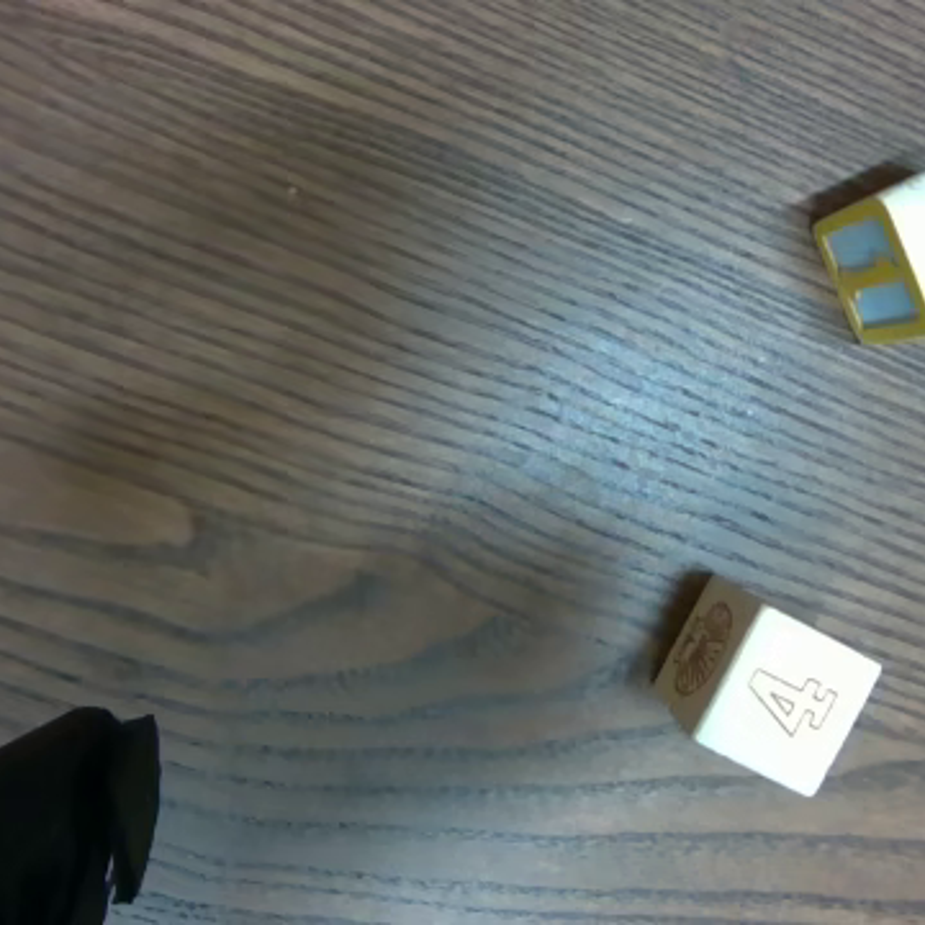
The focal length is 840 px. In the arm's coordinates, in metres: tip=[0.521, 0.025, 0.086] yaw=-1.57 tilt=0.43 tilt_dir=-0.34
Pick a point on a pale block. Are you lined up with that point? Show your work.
Pale block: at (766, 684)
Going straight down, the gripper lands at: (471, 599)
Offset right in the image ≈ 0.056 m
Offset up in the image ≈ -0.012 m
Image right, in the arm's axes = (cos(yaw), sin(yaw)) = (cos(-1.57), sin(-1.57)) = (0.001, -1.000)
Image up, in the arm's axes = (-sin(yaw), cos(yaw)) = (1.000, 0.001)
Move = offset right · image right + offset up · image up = 0.056 · (0.001, -1.000) + (-0.012) · (1.000, 0.001) = (-0.012, -0.056) m
Target = tip + move = (0.521, 0.025) + (-0.012, -0.056) = (0.509, -0.031) m
Length of the move = √((-0.012)² + (-0.056)²) = 0.057 m
Lined up (within 0.02 m)? 0.057 ≥ 0.02, so no
